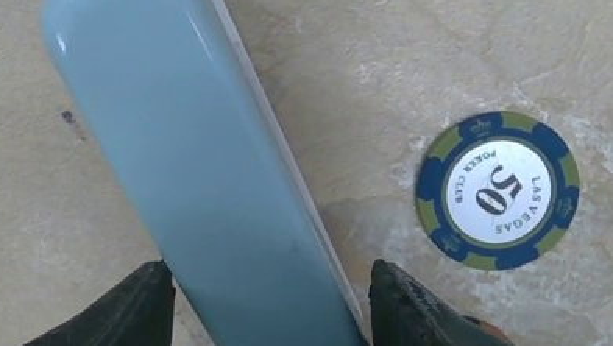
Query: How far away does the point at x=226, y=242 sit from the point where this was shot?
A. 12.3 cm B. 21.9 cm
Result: A
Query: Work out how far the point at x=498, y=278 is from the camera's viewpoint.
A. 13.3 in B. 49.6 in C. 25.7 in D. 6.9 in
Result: D
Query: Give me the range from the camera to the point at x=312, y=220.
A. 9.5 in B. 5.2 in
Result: B
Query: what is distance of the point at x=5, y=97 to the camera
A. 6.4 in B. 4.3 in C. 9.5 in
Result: A
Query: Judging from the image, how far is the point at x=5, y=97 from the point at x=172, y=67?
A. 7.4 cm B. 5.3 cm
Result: A
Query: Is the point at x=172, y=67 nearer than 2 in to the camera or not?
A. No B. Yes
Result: A
